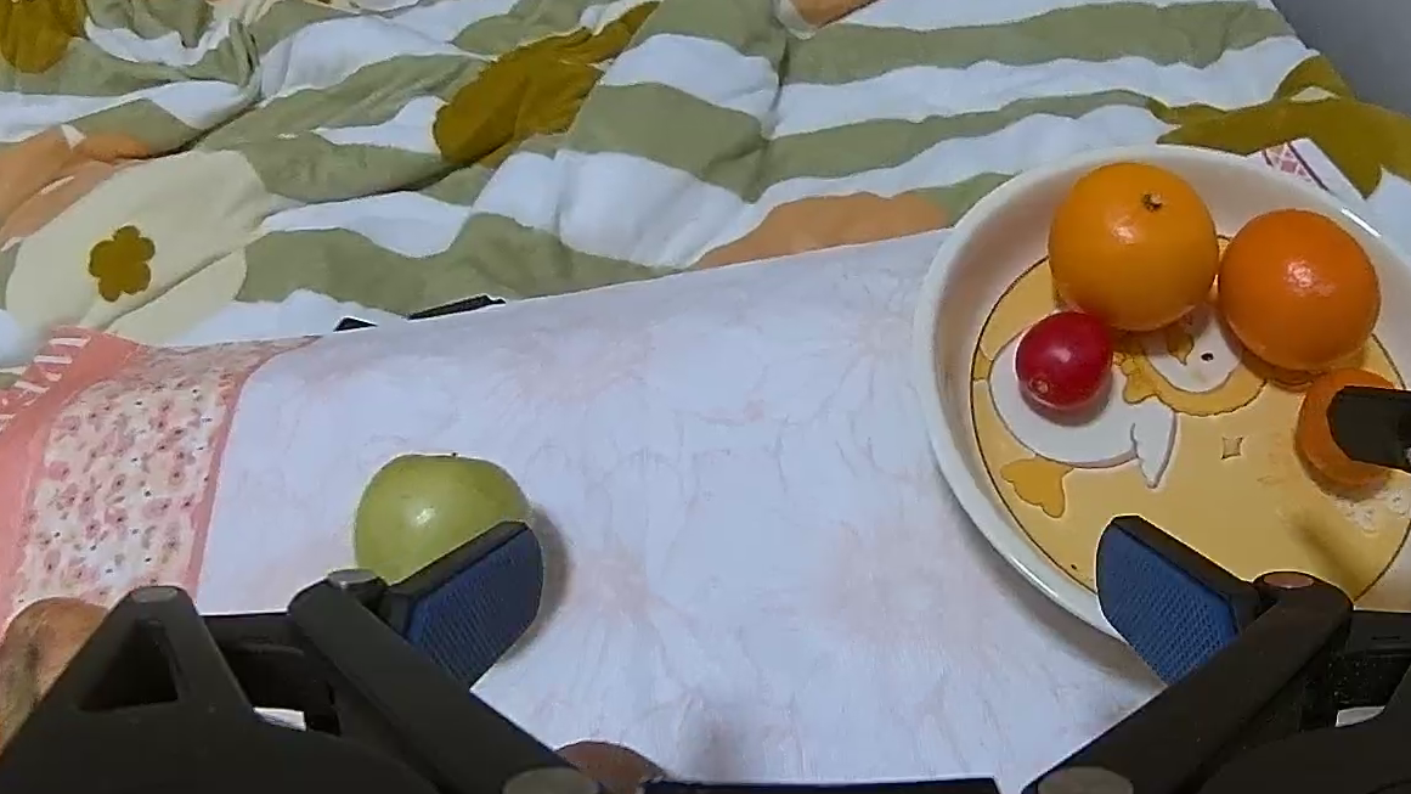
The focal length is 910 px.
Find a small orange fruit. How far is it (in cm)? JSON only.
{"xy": [1133, 242], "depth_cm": 27.6}
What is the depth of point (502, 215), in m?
0.56
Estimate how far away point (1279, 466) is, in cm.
26.7
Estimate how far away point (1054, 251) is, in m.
0.29
